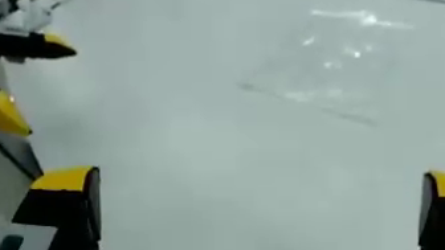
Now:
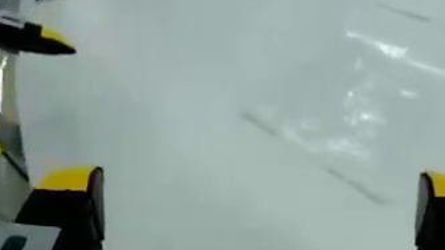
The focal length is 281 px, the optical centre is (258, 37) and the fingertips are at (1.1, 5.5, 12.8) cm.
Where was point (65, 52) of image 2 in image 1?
[68, 54]
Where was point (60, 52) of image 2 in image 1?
[63, 54]
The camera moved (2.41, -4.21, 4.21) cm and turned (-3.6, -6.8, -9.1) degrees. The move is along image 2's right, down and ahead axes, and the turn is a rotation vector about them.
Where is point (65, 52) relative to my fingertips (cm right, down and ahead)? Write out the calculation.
Same point in image 1: (68, 54)
Lens distortion: large, but it has little effect on this depth
Without the rotation = (68, 54) rotated by (3.6, 6.8, 9.1) degrees = (114, 10)
Disparity in x = 114 - 65 = 49 px
Pixels from centre = 114 - 258 = -144 px
Depth = (focal length * move right - pixels from centre * move ahead) / disparity = (281 * 2.41 - (-144) * 4.21) / 49 = (677.21 - (-606.24)) / 49 = 1283.45 / 49 = 26.2 cm
Right of the camera ≈ -21.7 cm
Down from the camera ≈ 1.6 cm
From the fingertips = (right, down, depth) - fingertips = (-21.7, 1.6, 26.2) - (1.1, 5.5, 12.8) = (-22.8, -3.9, 13.4) cm
Between the fingers? no
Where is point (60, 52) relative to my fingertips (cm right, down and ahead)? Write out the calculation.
Same point in image 1: (63, 54)
Lens distortion: large, but it has little effect on this depth
Without the rotation = (63, 54) rotated by (3.6, 6.8, 9.1) degrees = (110, 9)
Disparity in x = 110 - 60 = 50 px
Pixels from centre = 110 - 258 = -148 px
Depth = (focal length * move right - pixels from centre * move ahead) / disparity = (281 * 2.41 - (-148) * 4.21) / 50 = (677.21 - (-623.08)) / 50 = 1300.29 / 50 = 26.0 cm
Right of the camera ≈ -22.3 cm
Down from the camera ≈ 1.6 cm
From the fingertips = (right, down, depth) - fingertips = (-22.3, 1.6, 26.0) - (1.1, 5.5, 12.8) = (-23.4, -3.9, 13.2) cm
Between the fingers? no
